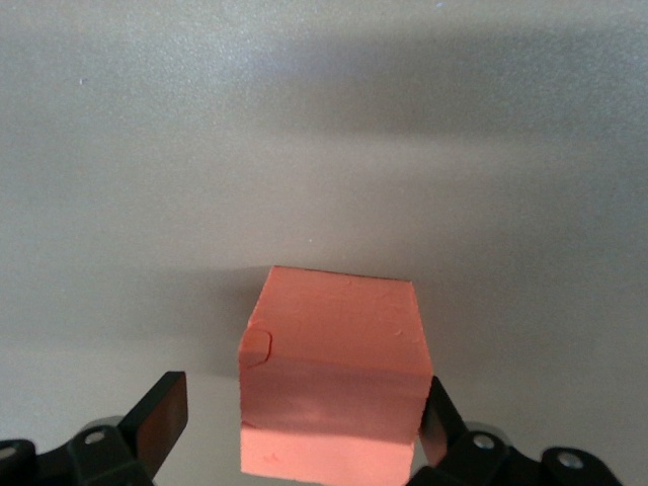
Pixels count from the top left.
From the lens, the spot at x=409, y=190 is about 15.7 centimeters away.
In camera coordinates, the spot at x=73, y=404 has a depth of 22.2 centimeters.
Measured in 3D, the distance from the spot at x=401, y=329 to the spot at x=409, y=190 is 5.5 centimeters.
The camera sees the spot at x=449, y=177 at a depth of 15.3 centimeters.
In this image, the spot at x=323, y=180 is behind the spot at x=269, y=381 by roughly 3.1 centimeters.
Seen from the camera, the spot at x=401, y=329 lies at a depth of 14.1 centimeters.
